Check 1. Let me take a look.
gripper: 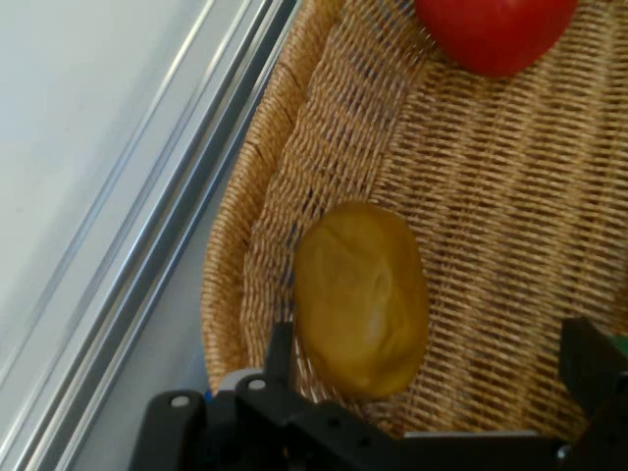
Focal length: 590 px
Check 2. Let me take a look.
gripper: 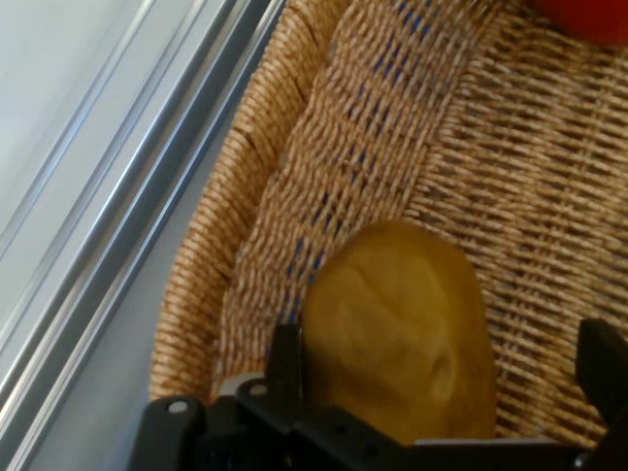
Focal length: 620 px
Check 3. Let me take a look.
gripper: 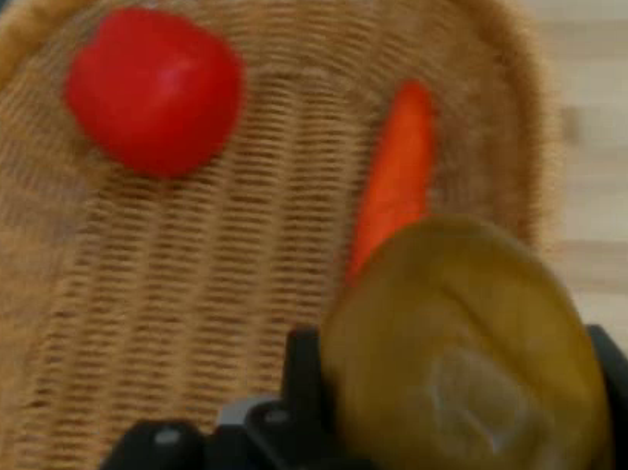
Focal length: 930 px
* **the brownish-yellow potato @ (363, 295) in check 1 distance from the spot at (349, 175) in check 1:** 9.4 cm
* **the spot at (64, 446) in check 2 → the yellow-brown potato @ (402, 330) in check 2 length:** 23.3 cm
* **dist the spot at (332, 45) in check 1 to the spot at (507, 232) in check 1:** 13.1 cm
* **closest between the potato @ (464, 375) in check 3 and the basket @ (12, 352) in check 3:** the potato
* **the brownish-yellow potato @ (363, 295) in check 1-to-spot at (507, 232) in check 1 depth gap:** 4.9 cm
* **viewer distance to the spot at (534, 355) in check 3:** 14.9 cm
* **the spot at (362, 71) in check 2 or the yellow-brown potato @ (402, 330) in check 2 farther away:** the spot at (362, 71) in check 2
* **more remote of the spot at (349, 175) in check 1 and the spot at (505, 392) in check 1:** the spot at (349, 175) in check 1
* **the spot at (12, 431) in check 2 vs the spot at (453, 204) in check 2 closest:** the spot at (453, 204) in check 2
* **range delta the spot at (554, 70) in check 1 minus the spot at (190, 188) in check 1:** -10.9 cm
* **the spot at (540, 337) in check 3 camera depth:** 15.2 cm
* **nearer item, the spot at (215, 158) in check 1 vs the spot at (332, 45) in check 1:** the spot at (332, 45) in check 1
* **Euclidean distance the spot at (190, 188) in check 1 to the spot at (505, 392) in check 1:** 25.7 cm
